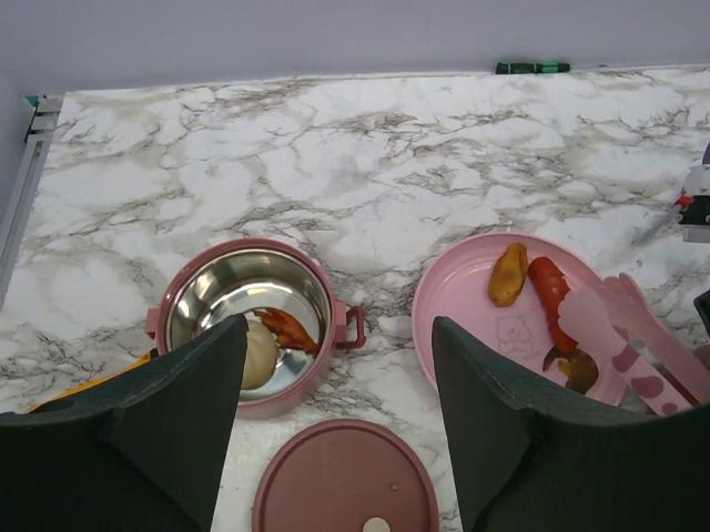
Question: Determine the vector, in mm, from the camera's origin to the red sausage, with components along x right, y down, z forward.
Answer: (181, 5, 418)

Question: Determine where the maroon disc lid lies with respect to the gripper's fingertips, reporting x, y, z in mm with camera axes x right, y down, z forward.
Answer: (-5, 149, 206)

